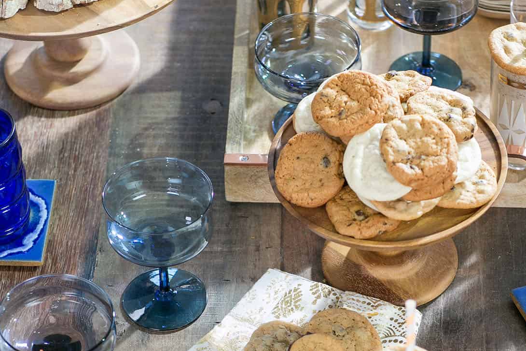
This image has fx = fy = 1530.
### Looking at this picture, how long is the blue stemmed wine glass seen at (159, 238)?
0.16 meters

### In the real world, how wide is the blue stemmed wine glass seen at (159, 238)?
0.09 meters

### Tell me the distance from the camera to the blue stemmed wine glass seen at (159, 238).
1.33 meters

